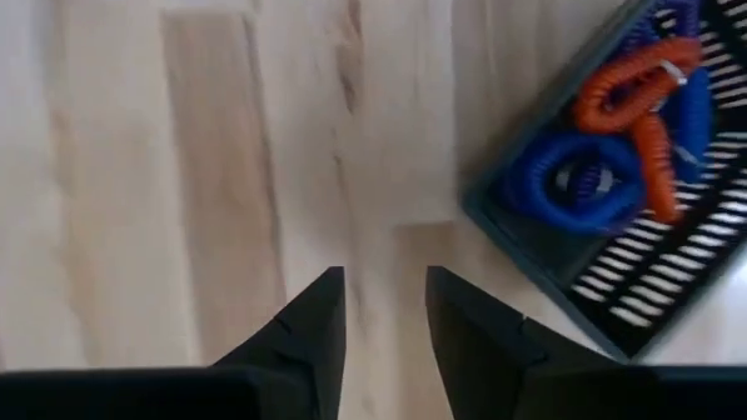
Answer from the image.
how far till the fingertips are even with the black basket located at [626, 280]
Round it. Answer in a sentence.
Measured along the approach axis, the fingertips are short of the black basket located at [626, 280] by 3 in.
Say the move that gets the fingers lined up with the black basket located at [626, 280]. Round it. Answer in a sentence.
For the TCP to aim directly at the black basket located at [626, 280], the required in-plane correction is 5 in to the right and 2 in down.
